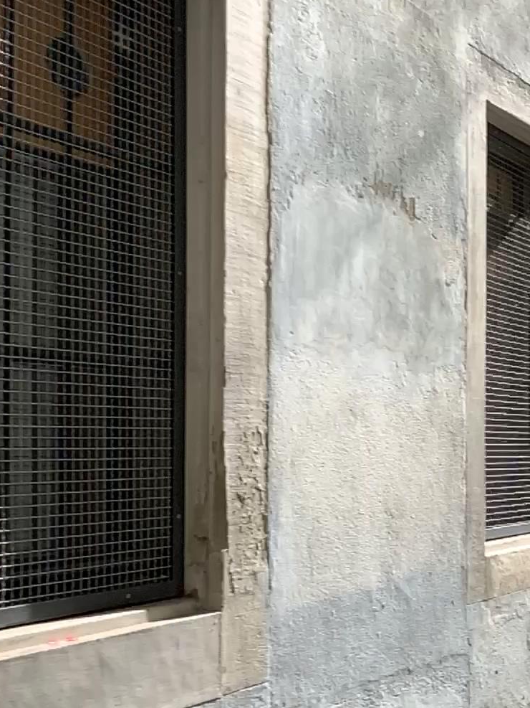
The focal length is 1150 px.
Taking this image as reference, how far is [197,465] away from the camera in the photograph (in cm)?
219

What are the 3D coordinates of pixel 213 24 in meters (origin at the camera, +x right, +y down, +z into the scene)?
(-0.10, -0.63, 2.26)

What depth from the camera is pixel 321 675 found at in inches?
96.5

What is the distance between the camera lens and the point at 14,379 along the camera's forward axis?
191cm

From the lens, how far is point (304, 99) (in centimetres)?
247

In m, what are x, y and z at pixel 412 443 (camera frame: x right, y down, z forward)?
(0.37, 0.22, 2.83)

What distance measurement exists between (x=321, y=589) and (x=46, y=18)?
4.15 feet

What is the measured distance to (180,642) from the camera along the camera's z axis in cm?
208

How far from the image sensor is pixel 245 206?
2.27 metres

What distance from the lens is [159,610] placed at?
2.09 m

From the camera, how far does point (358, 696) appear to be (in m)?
2.57

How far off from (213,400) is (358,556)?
24.5 inches

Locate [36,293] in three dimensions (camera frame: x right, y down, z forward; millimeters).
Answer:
(-379, -100, 1957)

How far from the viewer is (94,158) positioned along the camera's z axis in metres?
2.16
